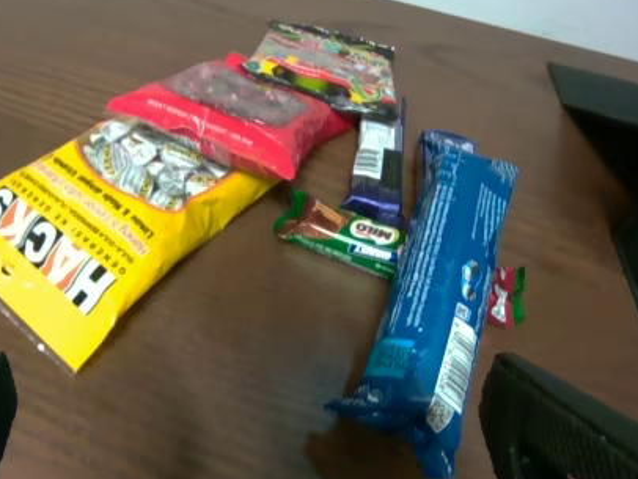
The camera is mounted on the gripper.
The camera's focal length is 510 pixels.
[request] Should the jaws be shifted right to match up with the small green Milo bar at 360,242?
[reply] Yes.
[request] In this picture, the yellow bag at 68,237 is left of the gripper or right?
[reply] Left.
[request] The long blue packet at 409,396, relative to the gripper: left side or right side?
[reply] Right.
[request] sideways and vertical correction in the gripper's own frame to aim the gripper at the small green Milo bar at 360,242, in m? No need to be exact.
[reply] 0.06 m to the right, 0.07 m down.
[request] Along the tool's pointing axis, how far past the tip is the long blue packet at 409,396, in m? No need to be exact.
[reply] 0.07 m.
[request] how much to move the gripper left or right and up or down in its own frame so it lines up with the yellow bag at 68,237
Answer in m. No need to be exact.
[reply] 0.09 m to the left, 0.05 m down.
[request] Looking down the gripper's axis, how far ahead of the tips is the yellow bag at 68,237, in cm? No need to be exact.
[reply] 14 cm.
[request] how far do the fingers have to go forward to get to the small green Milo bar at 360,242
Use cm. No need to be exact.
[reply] 17 cm.
